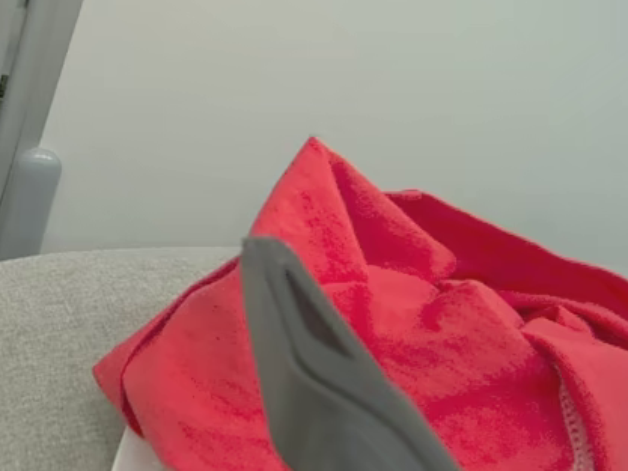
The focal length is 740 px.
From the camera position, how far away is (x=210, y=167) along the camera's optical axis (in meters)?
0.673

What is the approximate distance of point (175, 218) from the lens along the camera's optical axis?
698 millimetres

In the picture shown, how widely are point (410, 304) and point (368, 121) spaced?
50.3 cm

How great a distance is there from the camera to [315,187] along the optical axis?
0.246m

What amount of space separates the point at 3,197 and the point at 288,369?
54.6cm

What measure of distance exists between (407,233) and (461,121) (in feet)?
1.721

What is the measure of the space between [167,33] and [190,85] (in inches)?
2.13

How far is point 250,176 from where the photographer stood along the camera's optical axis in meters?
0.704

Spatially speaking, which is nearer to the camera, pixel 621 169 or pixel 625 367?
pixel 625 367

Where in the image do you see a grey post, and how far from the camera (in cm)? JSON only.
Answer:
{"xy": [54, 32], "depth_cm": 51.3}

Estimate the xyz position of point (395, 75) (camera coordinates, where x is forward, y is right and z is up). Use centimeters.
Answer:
(70.2, 6.8, 14.1)

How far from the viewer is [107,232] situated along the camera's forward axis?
2.196ft

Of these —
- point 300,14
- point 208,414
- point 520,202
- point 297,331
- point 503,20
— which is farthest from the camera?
point 520,202

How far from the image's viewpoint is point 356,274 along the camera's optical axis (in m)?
0.243

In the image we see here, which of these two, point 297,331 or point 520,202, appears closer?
point 297,331

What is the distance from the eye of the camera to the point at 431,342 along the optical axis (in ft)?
0.738

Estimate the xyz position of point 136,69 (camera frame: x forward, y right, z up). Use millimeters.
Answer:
(568, -134, 130)

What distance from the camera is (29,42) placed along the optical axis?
51.0 cm
